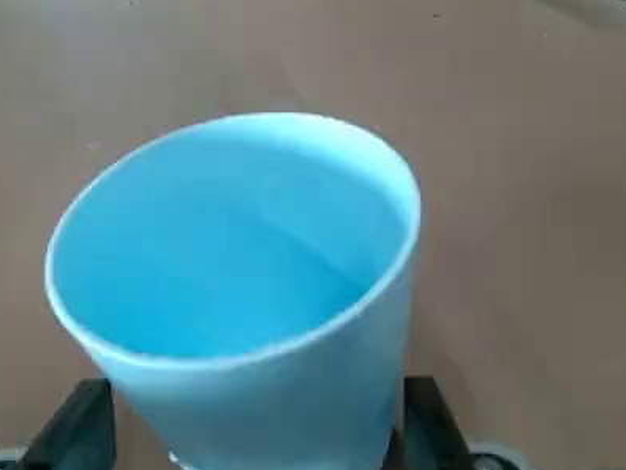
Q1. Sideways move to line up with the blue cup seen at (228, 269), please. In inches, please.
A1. left: 0.4 inches

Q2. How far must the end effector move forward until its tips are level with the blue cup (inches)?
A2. 0.6 inches

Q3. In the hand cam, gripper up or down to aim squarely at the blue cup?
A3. up

